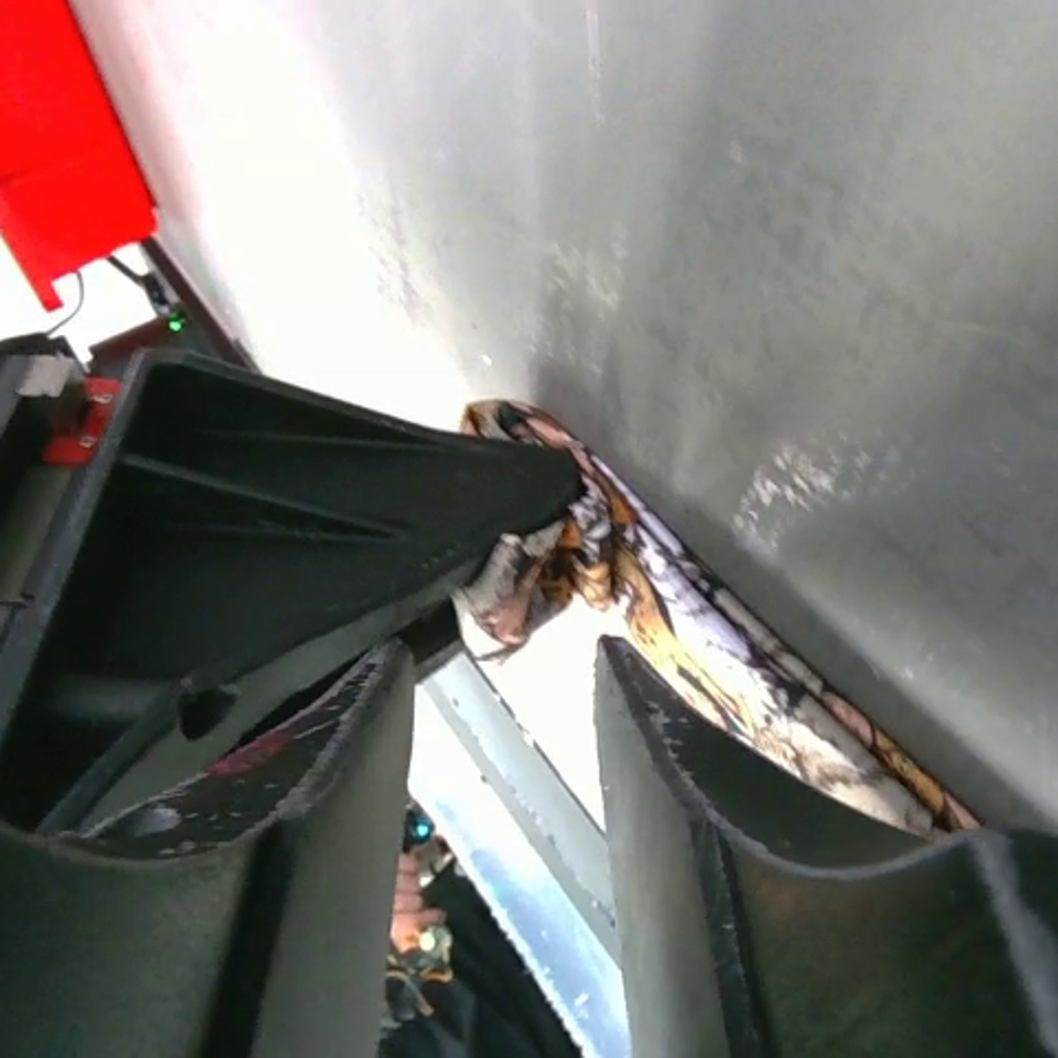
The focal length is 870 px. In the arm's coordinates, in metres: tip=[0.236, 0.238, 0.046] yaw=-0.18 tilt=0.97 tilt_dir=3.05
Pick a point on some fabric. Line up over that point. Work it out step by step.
Fabric: at (607, 556)
Where the gripper would land: (636, 574)
Gap right in the picture ≈ -0.008 m
Gap up in the picture ≈ -0.001 m
Picture right, in the arm's axes = (cos(yaw), sin(yaw)) = (cos(-0.18), sin(-0.18)) = (0.984, -0.179)
Picture up, in the arm's axes = (-sin(yaw), cos(yaw)) = (0.179, 0.984)
Move = gap right × picture right + gap up × picture up = -0.008 × (0.984, -0.179) + (-0.001) × (0.179, 0.984) = (-0.008, 0.000) m
New position = tip + move = (0.236, 0.238) + (-0.008, 0.000) = (0.228, 0.238) m
Length of the move = √((-0.008)² + 0.000²) = 0.008 m
Lined up before the move (within 0.02 m)? 0.008 < 0.02, so yes
